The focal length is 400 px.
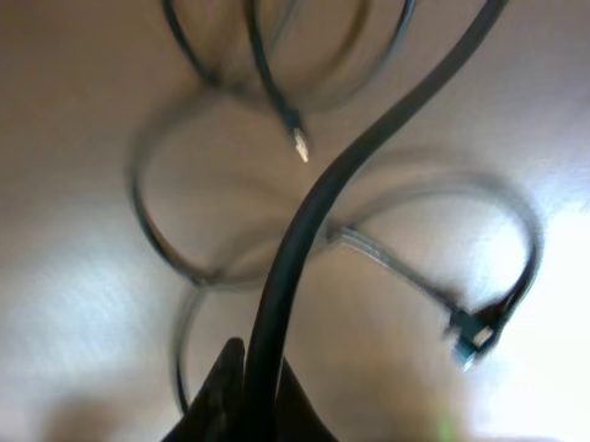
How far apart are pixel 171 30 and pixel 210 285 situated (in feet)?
0.63

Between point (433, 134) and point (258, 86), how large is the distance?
11.2 centimetres

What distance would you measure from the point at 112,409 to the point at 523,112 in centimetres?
45.7

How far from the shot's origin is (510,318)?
30.7 centimetres

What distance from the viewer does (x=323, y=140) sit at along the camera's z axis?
0.857 feet

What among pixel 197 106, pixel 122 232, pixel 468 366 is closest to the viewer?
pixel 197 106

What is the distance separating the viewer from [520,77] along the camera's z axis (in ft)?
0.77

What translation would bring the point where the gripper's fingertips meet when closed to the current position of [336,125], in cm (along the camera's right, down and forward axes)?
(3.5, -9.5, 16.2)

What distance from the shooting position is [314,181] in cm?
27.3

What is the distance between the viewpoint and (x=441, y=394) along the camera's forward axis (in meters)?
0.35

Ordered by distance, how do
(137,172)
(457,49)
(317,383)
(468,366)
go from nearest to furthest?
(457,49), (137,172), (468,366), (317,383)

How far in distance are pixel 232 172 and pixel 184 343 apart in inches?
6.90

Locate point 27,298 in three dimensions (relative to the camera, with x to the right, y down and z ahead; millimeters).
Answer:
(-255, 74, 355)

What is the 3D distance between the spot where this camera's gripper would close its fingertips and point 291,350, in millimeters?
263

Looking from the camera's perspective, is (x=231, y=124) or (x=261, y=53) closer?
(x=261, y=53)

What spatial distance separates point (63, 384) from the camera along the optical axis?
40.6cm

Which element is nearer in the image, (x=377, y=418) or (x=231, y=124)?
(x=231, y=124)

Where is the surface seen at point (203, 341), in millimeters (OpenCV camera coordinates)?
(-83, 109, 353)

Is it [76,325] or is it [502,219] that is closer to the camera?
[502,219]

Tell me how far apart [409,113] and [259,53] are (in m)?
0.10

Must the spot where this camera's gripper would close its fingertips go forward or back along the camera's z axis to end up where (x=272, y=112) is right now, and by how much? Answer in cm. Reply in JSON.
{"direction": "forward", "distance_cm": 16.2}

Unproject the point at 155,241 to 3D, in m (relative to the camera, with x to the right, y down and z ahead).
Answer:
(-0.112, 0.016, 0.310)

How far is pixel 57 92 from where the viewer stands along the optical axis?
0.26 m

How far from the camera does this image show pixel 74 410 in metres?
0.42

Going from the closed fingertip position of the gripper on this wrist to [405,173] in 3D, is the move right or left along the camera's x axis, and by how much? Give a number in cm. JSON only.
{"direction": "right", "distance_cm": 8.0}

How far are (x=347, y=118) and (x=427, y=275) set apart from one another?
0.13 m

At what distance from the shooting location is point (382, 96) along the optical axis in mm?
246
